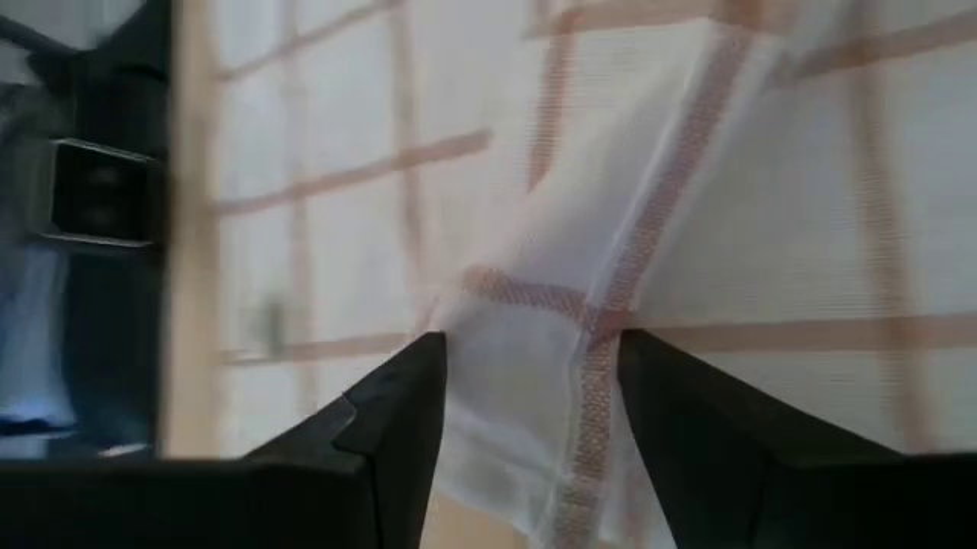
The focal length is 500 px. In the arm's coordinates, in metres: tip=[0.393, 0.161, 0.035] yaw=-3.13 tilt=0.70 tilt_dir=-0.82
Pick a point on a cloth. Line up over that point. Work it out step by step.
Cloth: at (652, 157)
Where the gripper would land: (586, 357)
Offset right in the image ≈ 0.026 m
Offset up in the image ≈ 0.046 m
Image right, in the arm's axes = (cos(yaw), sin(yaw)) = (cos(-3.13), sin(-3.13)) = (-1.000, -0.012)
Image up, in the arm's axes = (-sin(yaw), cos(yaw)) = (0.012, -1.000)
Move = offset right × image right + offset up × image up = 0.026 × (-1.000, -0.012) + 0.046 × (0.012, -1.000) = (-0.025, -0.046) m
Target = tip + move = (0.393, 0.161) + (-0.025, -0.046) = (0.368, 0.115) m
Length of the move = √((-0.025)² + (-0.046)²) = 0.052 m
Lined up to begin with (within 0.02 m)? 0.052 ≥ 0.02, so no
